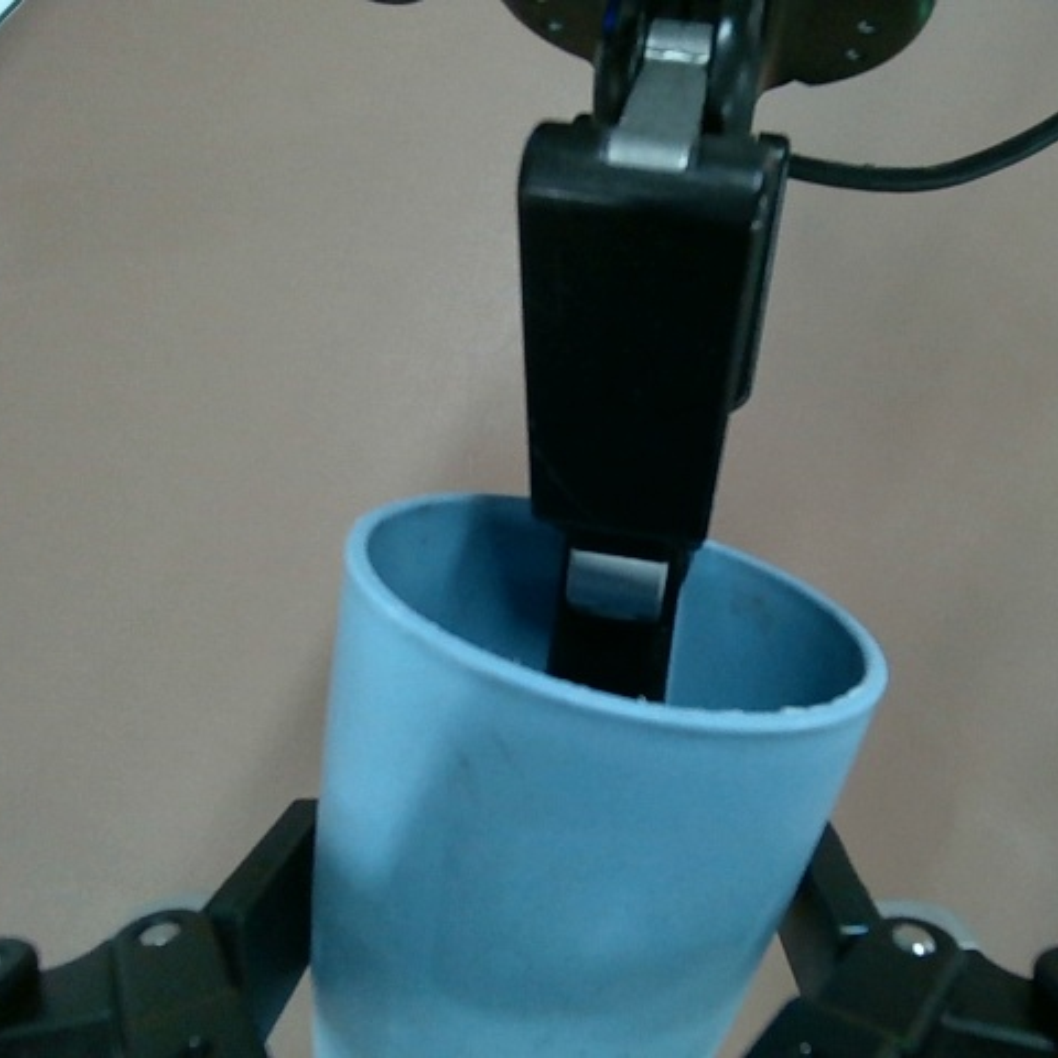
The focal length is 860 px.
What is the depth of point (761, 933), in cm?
11.5
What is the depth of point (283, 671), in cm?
53.9
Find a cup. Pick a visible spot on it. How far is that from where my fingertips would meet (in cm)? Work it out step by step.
Where the fingertips would meet: at (555, 861), depth: about 16.4 cm
Cup: at (560, 869), depth: about 9.7 cm
Forward = object depth - fingertip depth = 9.7 - 16.4 = -6.7 cm
Right of the fingertips: about 0.5 cm
Down from the fingertips: about -2.4 cm
Distance = sqrt(forward^2 + right^2 + down^2) = sqrt((-6.7)^2 + 0.5^2 + (-2.4)^2) = 7.1 cm
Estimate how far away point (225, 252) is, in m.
0.57
